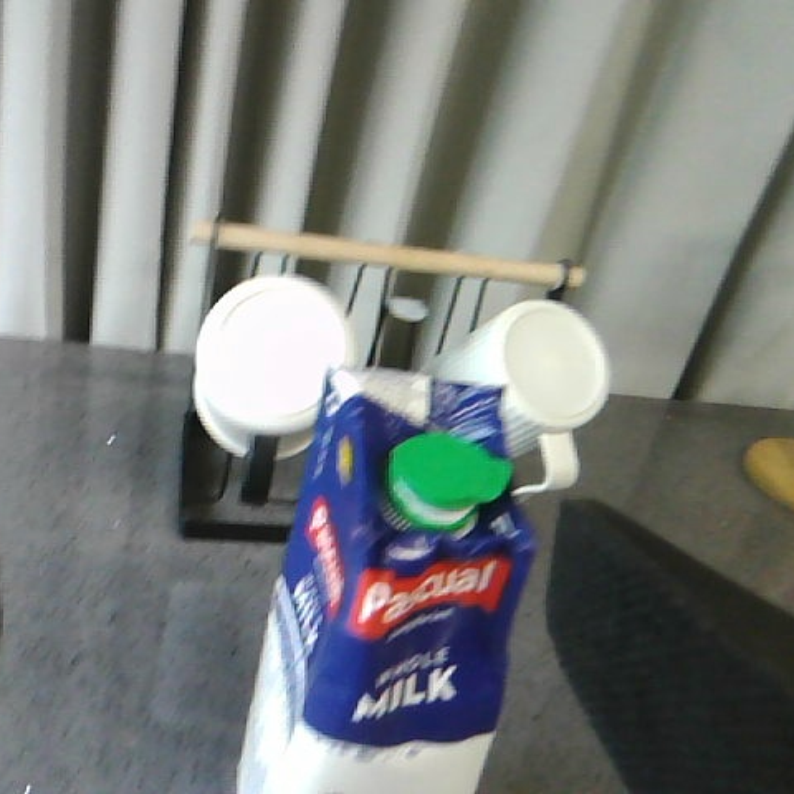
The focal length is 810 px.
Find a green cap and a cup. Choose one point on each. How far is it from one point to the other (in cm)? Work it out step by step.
Green cap: at (444, 475), depth ~ 24.4 cm
Cup: at (270, 339), depth ~ 43.4 cm
Gap in the image plane ~ 7.3 cm
Depth gap = 43.4 - 24.4 = 19.0 cm
Total distance = sqrt(gap in the image plane**2 + depth gap**2) = sqrt(7.3**2 + 19.0**2) = 20.4 cm
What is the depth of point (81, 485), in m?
0.529
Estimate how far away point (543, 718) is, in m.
0.415
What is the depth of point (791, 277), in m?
0.739
